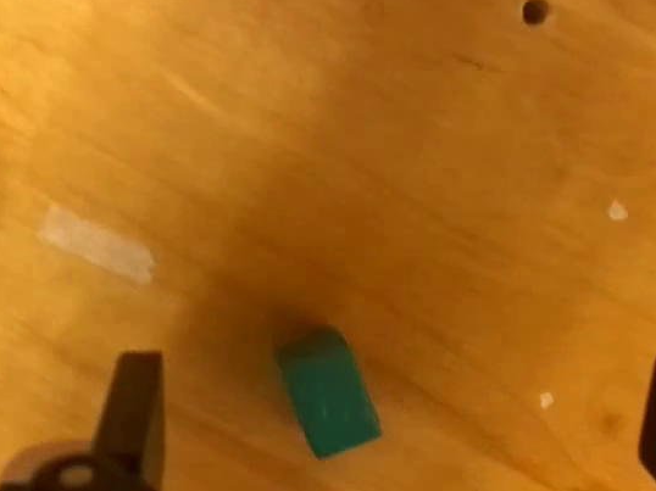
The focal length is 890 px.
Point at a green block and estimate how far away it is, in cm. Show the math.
Pixel: (329, 395)
Edge pixels: (289, 405), (363, 376)
Size in the image = √((363 − 289)² + (405 − 376)²) = 79 px
Actual size ≈ 2.4 cm
Depth = focal length × actual size / size in the image = 890 × 2.4 / 79 = 27.0 cm
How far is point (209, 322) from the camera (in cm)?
30.4
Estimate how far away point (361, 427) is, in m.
0.276
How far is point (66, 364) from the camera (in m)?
0.302
